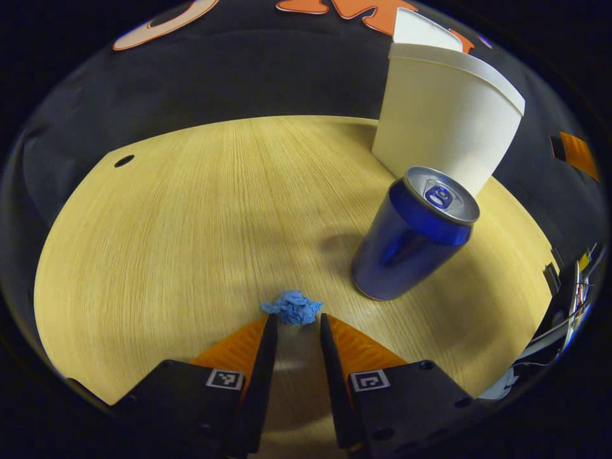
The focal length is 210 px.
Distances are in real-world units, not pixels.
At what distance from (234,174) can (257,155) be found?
6.7 centimetres

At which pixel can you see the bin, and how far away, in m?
(440,127), 0.194 m

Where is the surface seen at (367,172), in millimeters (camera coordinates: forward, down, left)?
(304, -103, -98)

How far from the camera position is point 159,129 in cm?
37.4

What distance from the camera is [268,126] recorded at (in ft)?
1.296

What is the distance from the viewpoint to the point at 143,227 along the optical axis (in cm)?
19.3

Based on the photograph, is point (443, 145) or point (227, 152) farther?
point (227, 152)

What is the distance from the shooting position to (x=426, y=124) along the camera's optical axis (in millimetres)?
214

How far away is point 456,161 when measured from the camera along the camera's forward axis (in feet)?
0.703

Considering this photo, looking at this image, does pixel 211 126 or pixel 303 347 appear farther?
pixel 211 126

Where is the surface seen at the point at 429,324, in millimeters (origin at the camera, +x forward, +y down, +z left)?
(150, 103, -120)

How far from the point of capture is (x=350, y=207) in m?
0.244

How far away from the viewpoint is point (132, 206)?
0.702 feet

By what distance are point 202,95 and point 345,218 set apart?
0.473 m

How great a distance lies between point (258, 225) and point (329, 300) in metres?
0.113

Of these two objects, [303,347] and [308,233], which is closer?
[303,347]

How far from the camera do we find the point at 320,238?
0.681ft

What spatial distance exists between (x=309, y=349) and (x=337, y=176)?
25.0cm
